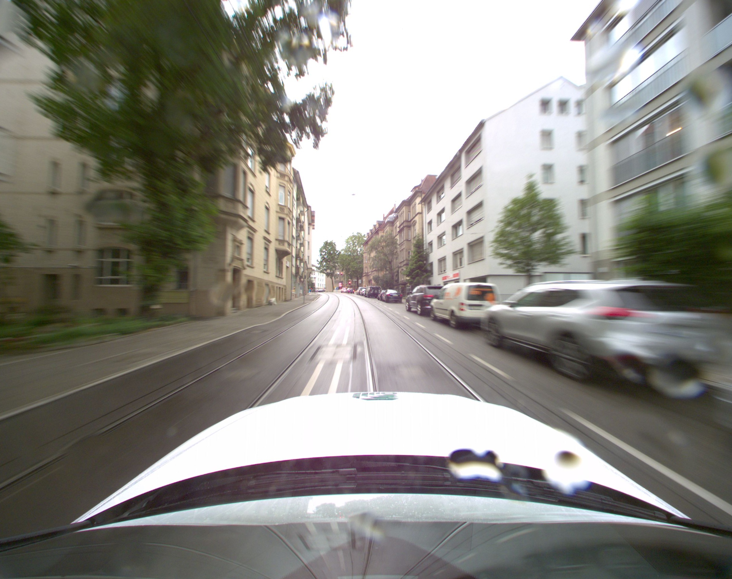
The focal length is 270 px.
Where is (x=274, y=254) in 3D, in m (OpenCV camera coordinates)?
(-9.43, -3.20, 26.81)

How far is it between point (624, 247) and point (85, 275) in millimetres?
25084

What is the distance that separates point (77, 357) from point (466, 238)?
2536cm

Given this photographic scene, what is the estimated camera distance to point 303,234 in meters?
48.4

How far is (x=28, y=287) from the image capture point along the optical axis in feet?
51.6

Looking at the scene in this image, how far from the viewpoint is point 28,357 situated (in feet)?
23.5

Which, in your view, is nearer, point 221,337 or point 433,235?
point 221,337

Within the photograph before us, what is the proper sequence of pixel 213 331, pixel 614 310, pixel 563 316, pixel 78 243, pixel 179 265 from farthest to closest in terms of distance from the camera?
pixel 78 243
pixel 179 265
pixel 213 331
pixel 563 316
pixel 614 310

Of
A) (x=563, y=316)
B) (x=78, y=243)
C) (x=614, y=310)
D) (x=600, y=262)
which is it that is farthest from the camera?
(x=78, y=243)

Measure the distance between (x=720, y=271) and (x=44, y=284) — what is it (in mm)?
29326

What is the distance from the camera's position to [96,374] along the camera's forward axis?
527 centimetres

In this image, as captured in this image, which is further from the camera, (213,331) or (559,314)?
(213,331)

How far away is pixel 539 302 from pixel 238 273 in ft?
59.2

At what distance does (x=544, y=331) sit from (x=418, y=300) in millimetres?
10959

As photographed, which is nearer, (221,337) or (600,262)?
(221,337)

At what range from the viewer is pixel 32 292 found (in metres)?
15.7

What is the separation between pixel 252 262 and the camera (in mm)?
21078

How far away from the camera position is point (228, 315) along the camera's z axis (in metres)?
16.7

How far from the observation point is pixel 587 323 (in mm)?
4445

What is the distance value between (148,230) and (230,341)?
20.3 ft

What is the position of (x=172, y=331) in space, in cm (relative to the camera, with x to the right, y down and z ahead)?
(-771, 168, 1065)

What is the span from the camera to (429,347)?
7.34 meters

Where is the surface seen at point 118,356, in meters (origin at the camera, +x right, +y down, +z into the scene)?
(-6.35, 1.68, 6.87)
